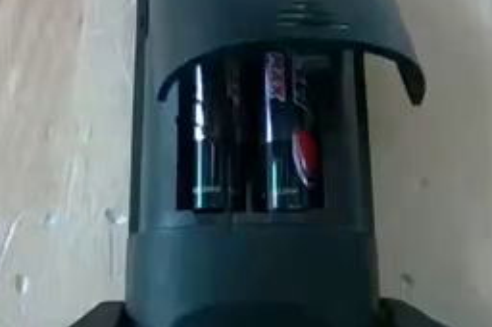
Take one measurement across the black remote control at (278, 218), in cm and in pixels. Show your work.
Actual size ≈ 3.9 cm
Opposite edges: (130, 209), (373, 224)
Size in pixels = √((373 - 130)² + (224 - 209)²) = 243 px
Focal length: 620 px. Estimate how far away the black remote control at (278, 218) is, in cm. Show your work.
Distance from the camera = focal length · actual size / size in pixels = 620 · 3.9 / 243 = 10.0 cm
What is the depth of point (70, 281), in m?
0.12
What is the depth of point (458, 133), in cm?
12.4
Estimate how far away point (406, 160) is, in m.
0.12
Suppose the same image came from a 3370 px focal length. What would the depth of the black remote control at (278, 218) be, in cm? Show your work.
Distance from the camera = focal length · actual size / size in pixels = 3370 · 3.9 / 243 = 54.1 cm
